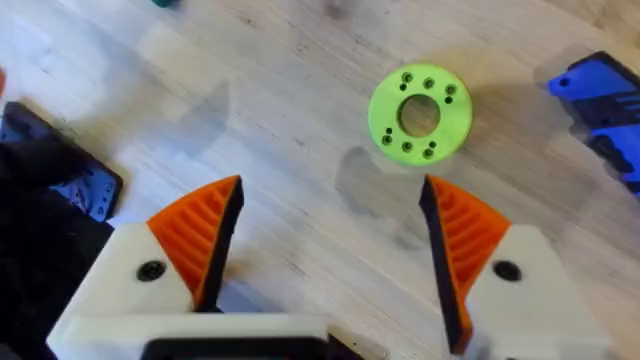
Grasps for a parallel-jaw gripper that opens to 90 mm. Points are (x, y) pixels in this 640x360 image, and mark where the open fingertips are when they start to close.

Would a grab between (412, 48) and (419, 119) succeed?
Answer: Yes

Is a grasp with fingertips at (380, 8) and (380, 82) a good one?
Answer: No

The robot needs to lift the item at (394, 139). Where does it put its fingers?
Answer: [[386, 64], [419, 115]]

